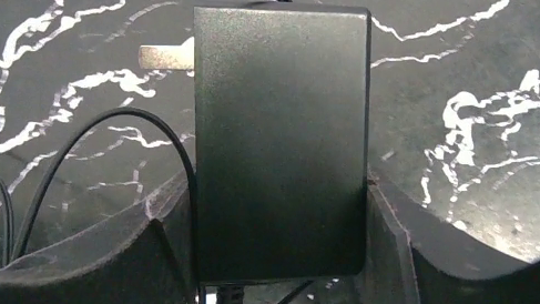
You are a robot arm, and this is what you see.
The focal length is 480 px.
(1) For this image, determine the depth of the switch. (Unit: centimeters) Round it. Digits only.
Solution: 12
